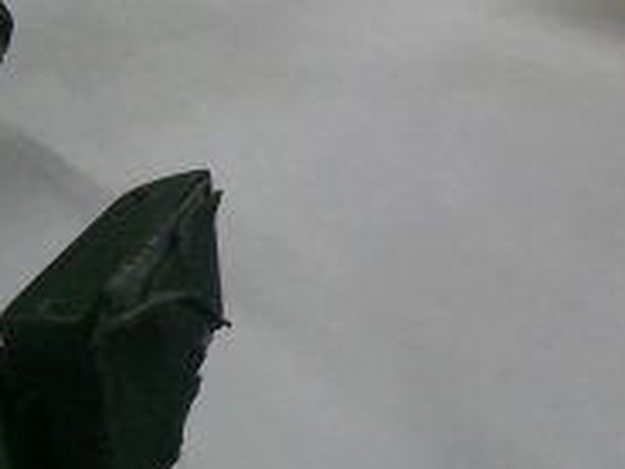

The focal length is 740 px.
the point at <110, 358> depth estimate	7.3 centimetres
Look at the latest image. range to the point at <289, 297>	22.7 centimetres
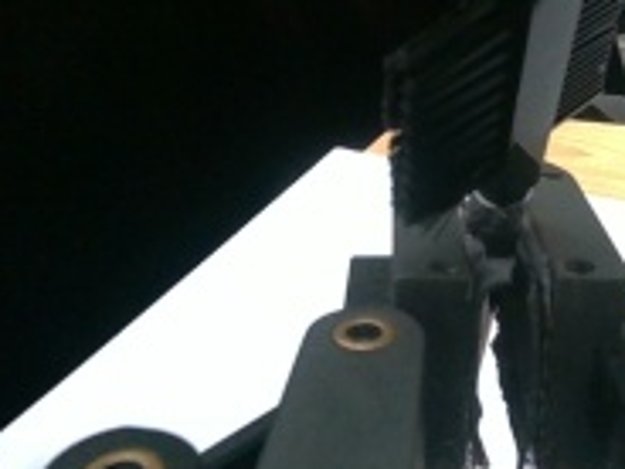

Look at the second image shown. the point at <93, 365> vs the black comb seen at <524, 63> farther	The point at <93, 365>
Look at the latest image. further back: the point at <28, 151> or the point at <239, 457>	The point at <28, 151>
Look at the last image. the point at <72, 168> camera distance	118.8 centimetres
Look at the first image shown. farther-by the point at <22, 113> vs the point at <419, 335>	11.4 centimetres
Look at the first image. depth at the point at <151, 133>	28.8 centimetres
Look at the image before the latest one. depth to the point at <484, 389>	19.1 centimetres
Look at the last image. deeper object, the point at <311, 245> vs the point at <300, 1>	The point at <300, 1>
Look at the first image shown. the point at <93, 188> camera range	28.2 centimetres
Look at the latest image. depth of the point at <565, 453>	8.1 centimetres
